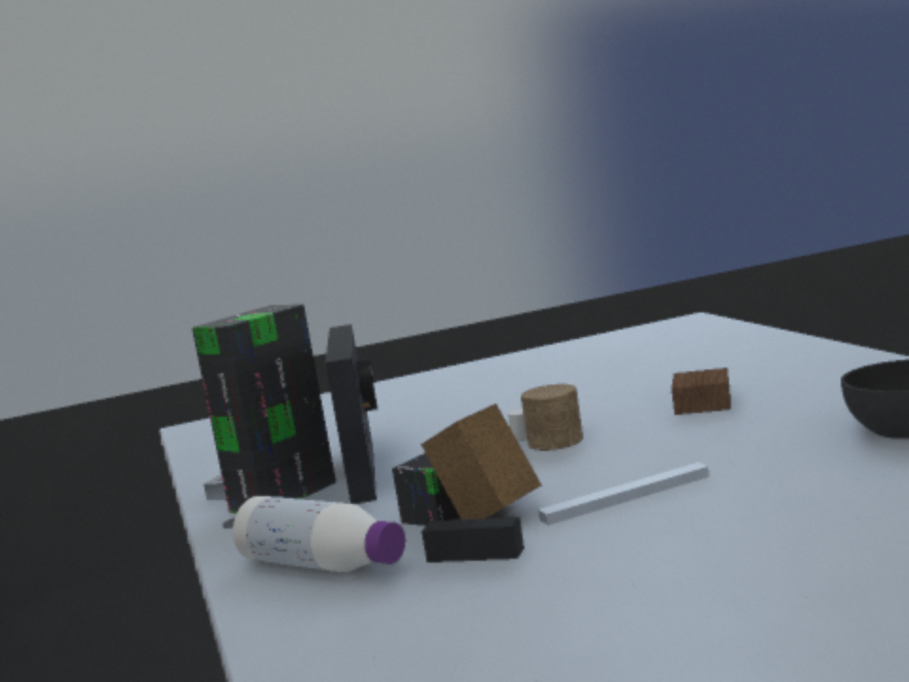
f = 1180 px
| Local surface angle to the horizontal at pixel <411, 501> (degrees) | 90 |
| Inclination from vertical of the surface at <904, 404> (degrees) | 7 |
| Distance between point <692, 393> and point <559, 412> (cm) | 14.5 |
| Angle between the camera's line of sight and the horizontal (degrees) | 10 |
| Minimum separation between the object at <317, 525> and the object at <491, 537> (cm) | 1.2 |
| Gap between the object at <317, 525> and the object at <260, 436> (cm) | 9.3 |
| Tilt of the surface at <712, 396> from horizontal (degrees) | 90 |
